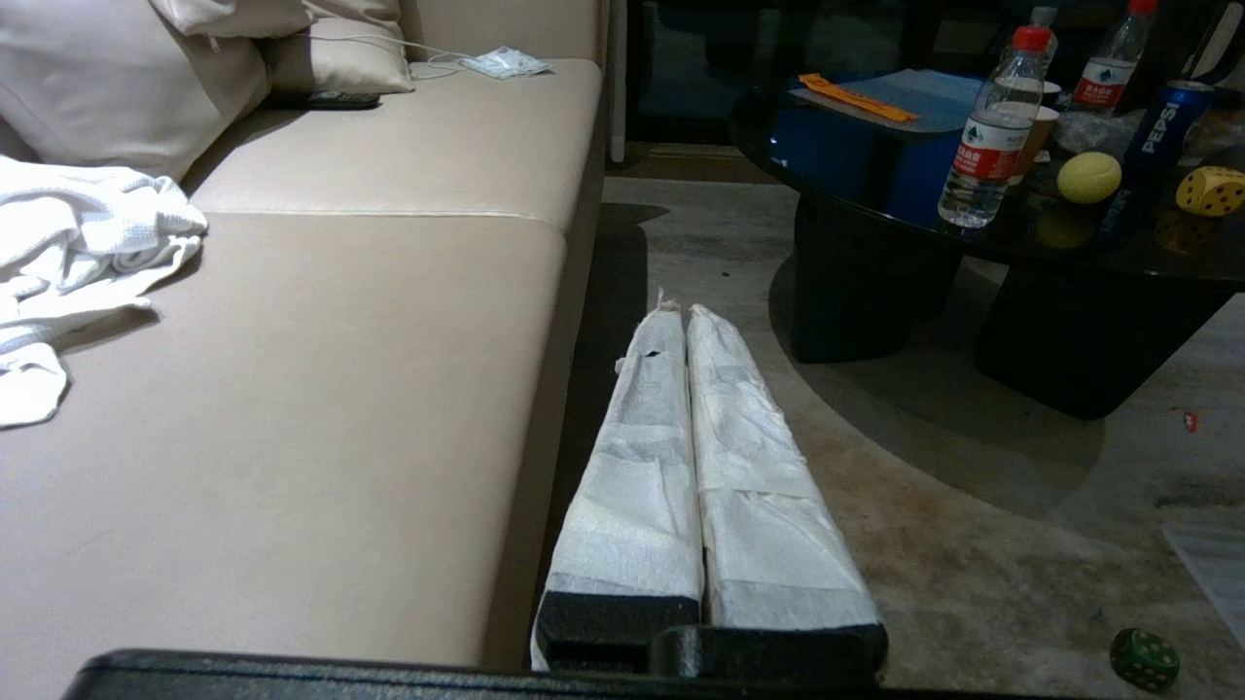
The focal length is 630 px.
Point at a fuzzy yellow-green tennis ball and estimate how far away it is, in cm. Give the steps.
Position in the image: (1089, 178)
Endpoints: (1089, 152), (1089, 203)
Apparent span = 203 − 152 = 51 px
Real span ≈ 6.4 cm
Distance = focal length × real span ÷ apparent span = 630 × 6.4 ÷ 51 = 79.1 cm
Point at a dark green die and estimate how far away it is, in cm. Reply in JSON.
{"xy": [1146, 659], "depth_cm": 73.9}
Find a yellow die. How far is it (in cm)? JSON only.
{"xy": [1208, 191], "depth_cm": 78.3}
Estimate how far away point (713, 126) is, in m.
2.225
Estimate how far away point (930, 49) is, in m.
2.052
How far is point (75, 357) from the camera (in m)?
0.496
